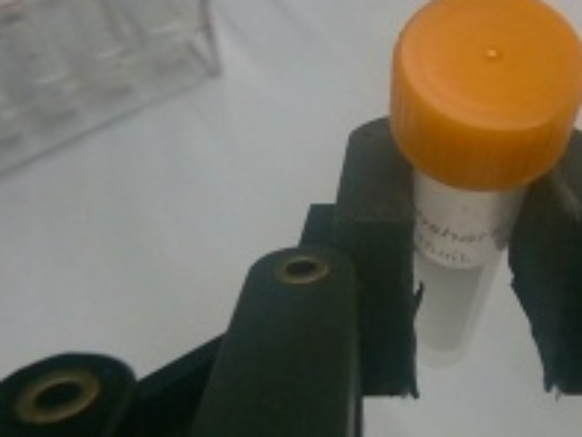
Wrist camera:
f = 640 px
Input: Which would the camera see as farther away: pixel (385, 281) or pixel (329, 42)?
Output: Pixel (329, 42)
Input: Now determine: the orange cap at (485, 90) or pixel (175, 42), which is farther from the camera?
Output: Pixel (175, 42)
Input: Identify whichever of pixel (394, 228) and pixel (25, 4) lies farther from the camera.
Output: Pixel (25, 4)
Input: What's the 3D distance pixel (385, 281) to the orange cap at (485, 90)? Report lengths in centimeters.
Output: 2.8 centimetres
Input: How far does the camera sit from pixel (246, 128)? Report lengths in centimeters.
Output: 28.1 centimetres
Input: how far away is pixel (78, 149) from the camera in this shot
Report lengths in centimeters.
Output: 28.2 centimetres
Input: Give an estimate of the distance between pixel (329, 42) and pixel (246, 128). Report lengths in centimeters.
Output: 6.2 centimetres
